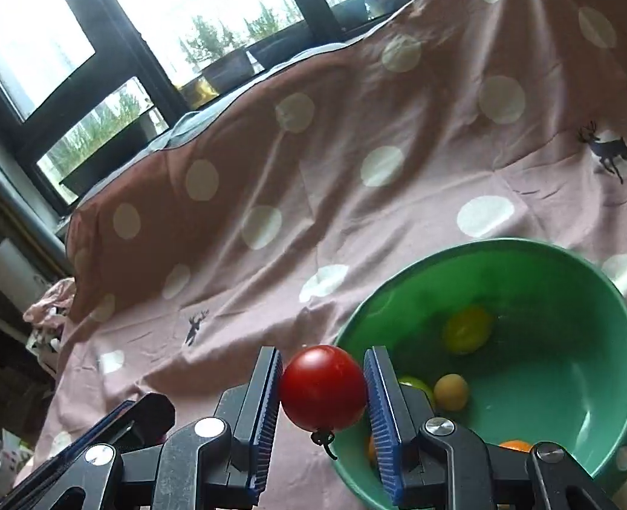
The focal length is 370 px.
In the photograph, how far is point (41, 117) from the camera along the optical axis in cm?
104.5

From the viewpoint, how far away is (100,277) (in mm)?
679

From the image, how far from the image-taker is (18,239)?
101.0 centimetres

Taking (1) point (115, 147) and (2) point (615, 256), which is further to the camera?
(1) point (115, 147)

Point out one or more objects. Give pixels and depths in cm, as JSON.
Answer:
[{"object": "round red tomato", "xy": [323, 388], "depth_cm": 10.5}]

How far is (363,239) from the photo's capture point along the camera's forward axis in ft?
1.490

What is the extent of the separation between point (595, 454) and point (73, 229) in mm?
861

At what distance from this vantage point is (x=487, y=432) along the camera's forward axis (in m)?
0.221

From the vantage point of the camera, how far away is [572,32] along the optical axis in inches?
13.12

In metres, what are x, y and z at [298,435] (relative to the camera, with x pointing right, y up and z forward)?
(-0.013, -0.151, 0.288)

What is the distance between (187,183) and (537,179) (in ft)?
1.776

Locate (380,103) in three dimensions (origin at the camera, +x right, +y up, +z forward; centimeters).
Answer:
(9.9, 22.8, 52.3)

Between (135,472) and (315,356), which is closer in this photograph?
(135,472)

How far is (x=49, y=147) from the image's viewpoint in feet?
3.680

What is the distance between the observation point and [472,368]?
0.864 feet

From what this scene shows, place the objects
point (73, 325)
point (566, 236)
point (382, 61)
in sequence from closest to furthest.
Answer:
point (566, 236), point (382, 61), point (73, 325)

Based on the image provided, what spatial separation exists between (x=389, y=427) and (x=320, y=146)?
20.22 inches

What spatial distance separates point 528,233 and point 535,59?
0.257 metres
